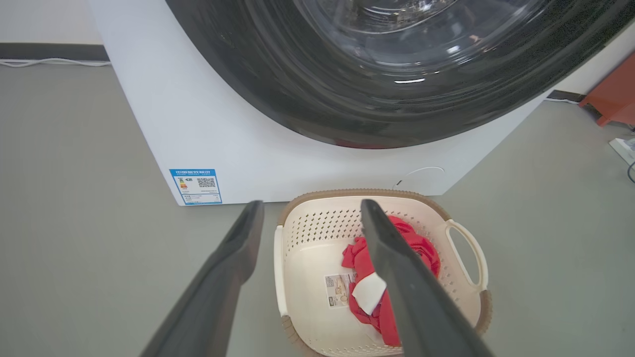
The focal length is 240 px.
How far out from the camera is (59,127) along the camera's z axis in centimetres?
55.9

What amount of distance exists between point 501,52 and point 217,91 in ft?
1.084

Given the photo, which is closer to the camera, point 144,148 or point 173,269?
point 173,269

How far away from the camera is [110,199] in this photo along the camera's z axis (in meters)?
0.474

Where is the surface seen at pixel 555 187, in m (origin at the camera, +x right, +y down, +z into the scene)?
(0.733, 0.049, 0.706)

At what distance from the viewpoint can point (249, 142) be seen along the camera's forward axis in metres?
0.354

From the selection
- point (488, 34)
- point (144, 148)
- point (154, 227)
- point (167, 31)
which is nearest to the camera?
point (167, 31)

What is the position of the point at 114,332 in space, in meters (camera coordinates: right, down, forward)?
(-0.306, 0.246, 0.349)

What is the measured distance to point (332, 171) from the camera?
0.447m

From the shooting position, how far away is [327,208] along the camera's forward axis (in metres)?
0.416

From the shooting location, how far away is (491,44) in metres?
0.271

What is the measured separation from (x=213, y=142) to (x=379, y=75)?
24.1 cm

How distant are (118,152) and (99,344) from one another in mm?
388

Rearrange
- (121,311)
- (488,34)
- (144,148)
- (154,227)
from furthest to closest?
(144,148)
(154,227)
(121,311)
(488,34)

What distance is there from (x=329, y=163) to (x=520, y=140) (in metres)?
0.800

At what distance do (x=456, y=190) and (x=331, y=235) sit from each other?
380 mm

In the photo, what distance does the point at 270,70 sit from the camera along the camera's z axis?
0.246 meters

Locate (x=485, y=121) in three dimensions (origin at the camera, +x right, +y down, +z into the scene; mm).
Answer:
(237, -70, 330)

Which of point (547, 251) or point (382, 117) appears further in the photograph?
point (547, 251)

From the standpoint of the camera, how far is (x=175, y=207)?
484 mm

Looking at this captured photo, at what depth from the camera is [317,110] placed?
29.2 centimetres

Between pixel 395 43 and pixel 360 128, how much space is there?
0.355ft
